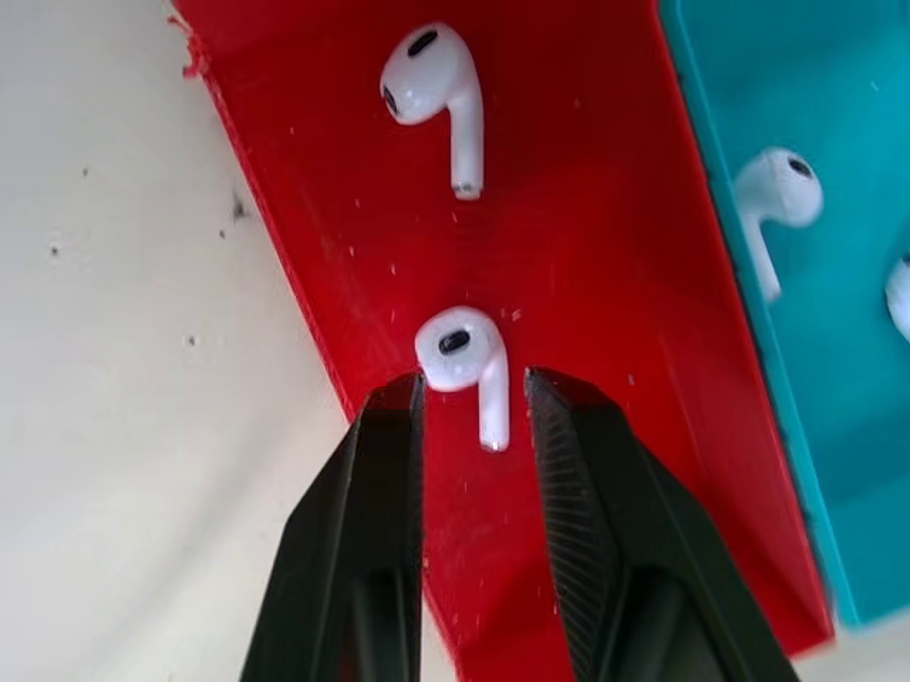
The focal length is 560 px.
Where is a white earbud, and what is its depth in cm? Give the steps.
Position in the image: (459, 347)
Endpoints: (444, 313), (503, 449)
Span in the image = √((503 − 444)² + (449 − 313)²) = 148 px
True span ≈ 3.6 cm
Depth = focal length × true span ÷ span in the image = 560 × 3.6 ÷ 148 = 13.6 cm
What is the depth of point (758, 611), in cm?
5.8
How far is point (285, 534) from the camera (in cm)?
6.5
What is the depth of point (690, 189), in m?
0.110
